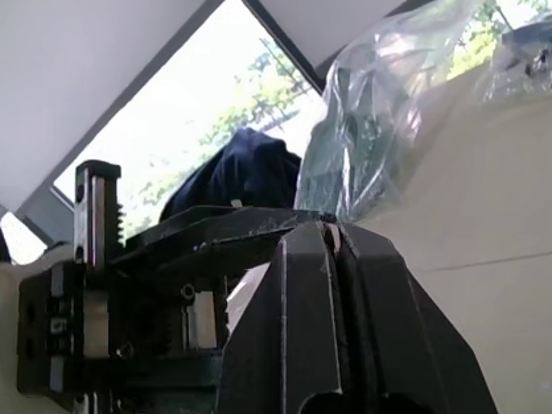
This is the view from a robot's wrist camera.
Q1. How far away does the spot at 370,269 sit from the point where this was shot?
A: 7.5 cm
B: 18.9 cm
C: 11.9 cm
A1. A: 7.5 cm

Q2. So how far away from us is the spot at 41,284 in this picture?
A: 15.0 cm
B: 7.5 cm
C: 30.3 cm
A2. A: 15.0 cm

Q3. closer one? the spot at 53,360 / the spot at 474,272
A: the spot at 53,360
B: the spot at 474,272
A3. A: the spot at 53,360

Q4. Give me the range from the camera to the spot at 29,347.
A: 8.1 cm
B: 14.9 cm
C: 4.4 cm
D: 27.6 cm
A4. B: 14.9 cm

Q5. What's the z-distance of the spot at 469,379 from the camera?
A: 3.6 cm
B: 10.8 cm
C: 6.3 cm
D: 18.6 cm
A5. C: 6.3 cm

Q6. Need depth of the spot at 12,398 from the camera.
A: 14.5 cm
B: 7.3 cm
A6. A: 14.5 cm

Q7. The spot at 469,379 from the spot at 53,360, distance?
A: 22.9 cm
B: 16.3 cm
C: 11.6 cm
A7. C: 11.6 cm

Q8. How far does the spot at 41,284 sit from the spot at 370,269?
A: 23.4 cm
B: 11.1 cm
A8. B: 11.1 cm

